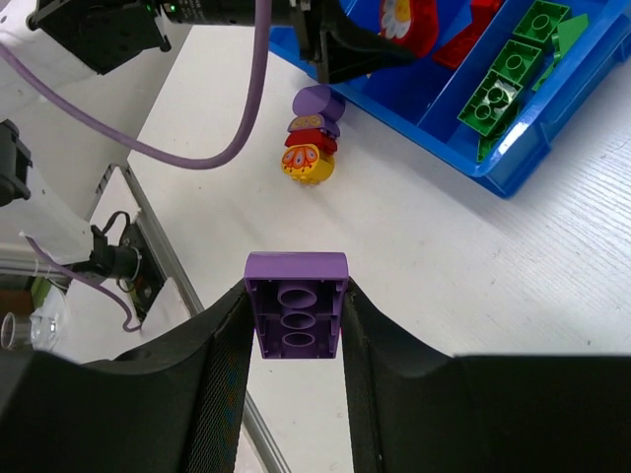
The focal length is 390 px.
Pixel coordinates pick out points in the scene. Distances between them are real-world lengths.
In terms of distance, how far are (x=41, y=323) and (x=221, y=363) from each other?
1.142 metres

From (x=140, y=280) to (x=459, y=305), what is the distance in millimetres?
596

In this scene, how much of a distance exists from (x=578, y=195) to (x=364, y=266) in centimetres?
20.9

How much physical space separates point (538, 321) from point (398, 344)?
285mm

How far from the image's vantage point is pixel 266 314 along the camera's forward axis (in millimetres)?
145

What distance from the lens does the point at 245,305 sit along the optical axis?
12.1 cm

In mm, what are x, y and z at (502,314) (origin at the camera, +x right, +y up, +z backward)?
(161, -63, -331)

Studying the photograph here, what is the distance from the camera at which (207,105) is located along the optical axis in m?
0.700

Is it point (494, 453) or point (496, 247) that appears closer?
point (494, 453)

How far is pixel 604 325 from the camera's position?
285 millimetres

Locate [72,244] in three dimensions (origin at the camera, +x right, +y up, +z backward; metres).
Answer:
(-0.367, -0.004, -0.578)

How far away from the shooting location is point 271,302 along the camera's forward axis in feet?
0.479

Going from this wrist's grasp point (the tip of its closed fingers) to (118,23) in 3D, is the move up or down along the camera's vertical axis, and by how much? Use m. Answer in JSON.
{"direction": "up", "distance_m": 0.179}

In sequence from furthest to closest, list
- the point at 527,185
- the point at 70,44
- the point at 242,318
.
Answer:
the point at 527,185, the point at 70,44, the point at 242,318

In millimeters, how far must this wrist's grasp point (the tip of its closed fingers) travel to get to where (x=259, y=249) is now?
409

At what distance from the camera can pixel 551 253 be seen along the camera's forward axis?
1.034 ft

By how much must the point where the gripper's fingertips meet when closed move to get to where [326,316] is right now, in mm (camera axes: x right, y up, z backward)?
(11, -12, 0)

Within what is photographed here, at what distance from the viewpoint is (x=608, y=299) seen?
11.26 inches

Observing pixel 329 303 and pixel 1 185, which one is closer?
pixel 329 303

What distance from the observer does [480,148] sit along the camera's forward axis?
13.85 inches

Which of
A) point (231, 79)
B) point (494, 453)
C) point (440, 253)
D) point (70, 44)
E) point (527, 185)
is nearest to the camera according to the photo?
point (494, 453)

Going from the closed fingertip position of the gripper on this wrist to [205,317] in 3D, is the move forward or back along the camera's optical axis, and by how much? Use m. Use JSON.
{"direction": "back", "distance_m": 0.049}

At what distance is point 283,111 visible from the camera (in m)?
0.561

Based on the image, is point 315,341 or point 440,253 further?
point 440,253

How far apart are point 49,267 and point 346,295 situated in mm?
1069

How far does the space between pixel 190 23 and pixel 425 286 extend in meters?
0.312

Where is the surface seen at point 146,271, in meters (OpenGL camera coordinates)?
(-0.317, -0.055, -0.720)
